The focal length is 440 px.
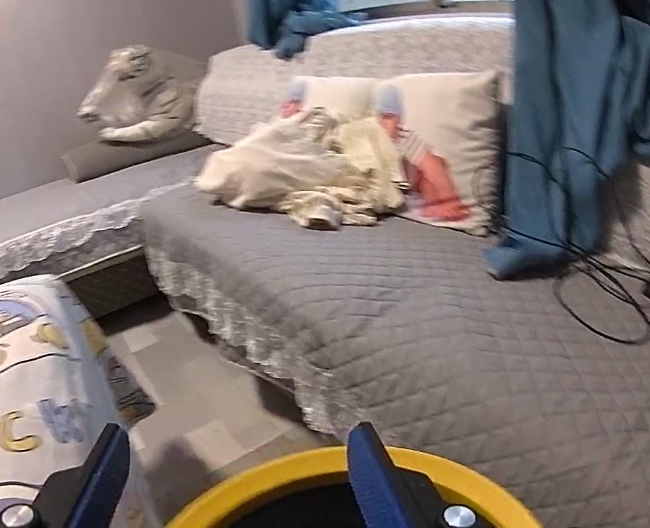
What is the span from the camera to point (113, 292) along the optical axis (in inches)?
53.74

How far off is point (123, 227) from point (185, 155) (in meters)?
0.698

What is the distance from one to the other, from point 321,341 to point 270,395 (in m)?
0.498

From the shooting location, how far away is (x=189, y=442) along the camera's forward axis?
0.948 meters

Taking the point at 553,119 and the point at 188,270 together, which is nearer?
the point at 553,119

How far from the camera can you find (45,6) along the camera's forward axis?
160.2 centimetres

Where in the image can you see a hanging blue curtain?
[587,55]

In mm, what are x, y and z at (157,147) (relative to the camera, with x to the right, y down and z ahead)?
(-780, -580, 1949)

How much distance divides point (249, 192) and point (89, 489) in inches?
39.11

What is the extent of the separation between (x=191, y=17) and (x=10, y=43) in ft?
3.326

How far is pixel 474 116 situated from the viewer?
890 millimetres

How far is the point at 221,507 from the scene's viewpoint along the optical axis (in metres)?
0.249

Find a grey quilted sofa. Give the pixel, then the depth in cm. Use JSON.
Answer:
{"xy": [489, 354], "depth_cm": 52.5}

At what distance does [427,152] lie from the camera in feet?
3.129

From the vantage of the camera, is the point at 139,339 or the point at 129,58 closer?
the point at 139,339

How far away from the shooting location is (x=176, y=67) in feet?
6.586

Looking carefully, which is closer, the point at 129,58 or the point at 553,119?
the point at 553,119

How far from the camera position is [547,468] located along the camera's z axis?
0.389 m

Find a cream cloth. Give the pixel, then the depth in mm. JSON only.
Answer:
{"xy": [312, 168], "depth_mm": 1012}

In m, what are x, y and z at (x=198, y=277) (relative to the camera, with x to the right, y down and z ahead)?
(-0.303, 0.029, 1.020)
